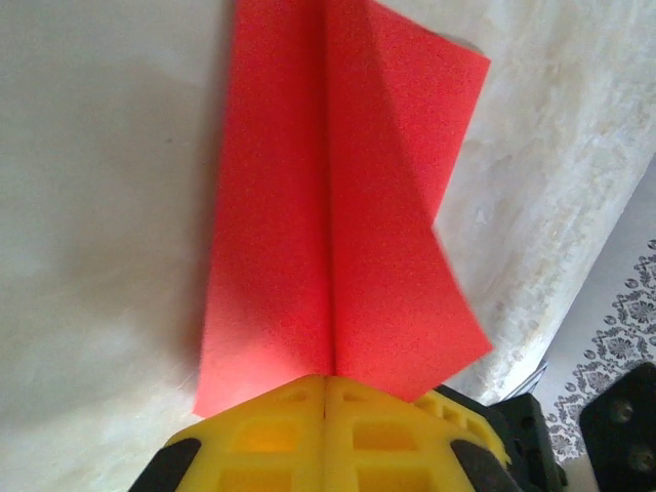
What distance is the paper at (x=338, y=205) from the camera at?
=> 10.3 cm
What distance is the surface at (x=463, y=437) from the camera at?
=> 6.5 cm
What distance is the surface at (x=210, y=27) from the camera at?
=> 6.9 cm
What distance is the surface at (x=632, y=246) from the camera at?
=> 55.2 cm
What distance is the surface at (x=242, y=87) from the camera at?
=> 7.7 cm
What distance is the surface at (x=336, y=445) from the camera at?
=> 6.3 cm
